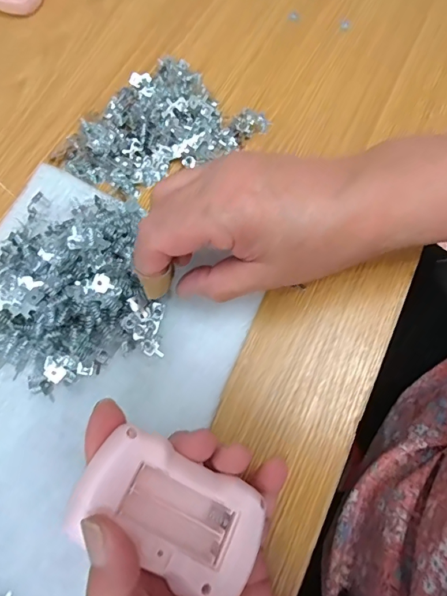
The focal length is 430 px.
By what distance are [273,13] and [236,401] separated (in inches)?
13.55

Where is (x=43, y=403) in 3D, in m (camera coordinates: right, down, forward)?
(-0.106, 0.062, 0.257)

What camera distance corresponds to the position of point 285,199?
0.670 feet

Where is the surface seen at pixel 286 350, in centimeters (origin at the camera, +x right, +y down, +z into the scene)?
(4.0, 3.3, 27.8)

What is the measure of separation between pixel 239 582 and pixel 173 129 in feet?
0.911

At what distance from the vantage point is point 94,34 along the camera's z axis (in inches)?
14.27

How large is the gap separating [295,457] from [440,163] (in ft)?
0.589

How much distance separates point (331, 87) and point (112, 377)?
0.289 m

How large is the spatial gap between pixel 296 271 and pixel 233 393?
8.8 centimetres

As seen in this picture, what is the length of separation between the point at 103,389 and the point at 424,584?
21.3 centimetres

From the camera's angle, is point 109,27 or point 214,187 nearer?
point 214,187

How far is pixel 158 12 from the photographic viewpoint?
373mm

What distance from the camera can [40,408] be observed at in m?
0.256

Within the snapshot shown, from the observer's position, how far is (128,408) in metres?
0.256

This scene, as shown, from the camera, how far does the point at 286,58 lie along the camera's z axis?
0.364 metres

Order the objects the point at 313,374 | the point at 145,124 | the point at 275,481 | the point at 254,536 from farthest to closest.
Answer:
the point at 145,124 → the point at 313,374 → the point at 275,481 → the point at 254,536

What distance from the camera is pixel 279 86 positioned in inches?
13.86

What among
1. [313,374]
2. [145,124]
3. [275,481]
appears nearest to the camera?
[275,481]

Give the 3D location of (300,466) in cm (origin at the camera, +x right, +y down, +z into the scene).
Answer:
(4.4, 9.6, 25.6)

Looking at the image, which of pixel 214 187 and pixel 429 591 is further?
pixel 429 591

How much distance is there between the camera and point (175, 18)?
1.223ft

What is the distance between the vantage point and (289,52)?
36.7 centimetres

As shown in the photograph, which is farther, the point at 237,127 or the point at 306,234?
the point at 237,127
